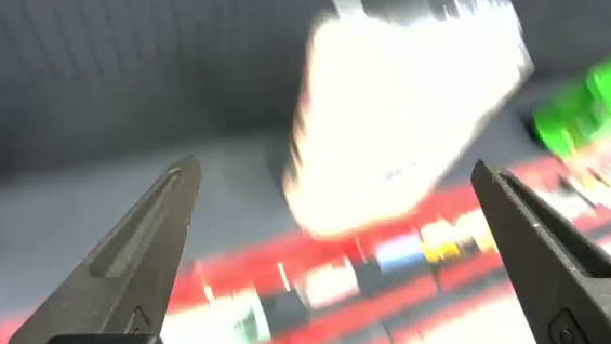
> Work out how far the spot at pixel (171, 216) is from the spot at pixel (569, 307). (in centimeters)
Approximately 10.3 cm
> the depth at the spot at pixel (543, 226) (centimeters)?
Approximately 9.3 cm
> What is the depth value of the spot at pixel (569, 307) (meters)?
Approximately 0.078 m
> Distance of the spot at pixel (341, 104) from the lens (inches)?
Approximately 9.8 in
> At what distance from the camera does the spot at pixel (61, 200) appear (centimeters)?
Approximately 32.8 cm
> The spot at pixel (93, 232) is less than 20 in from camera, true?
Yes
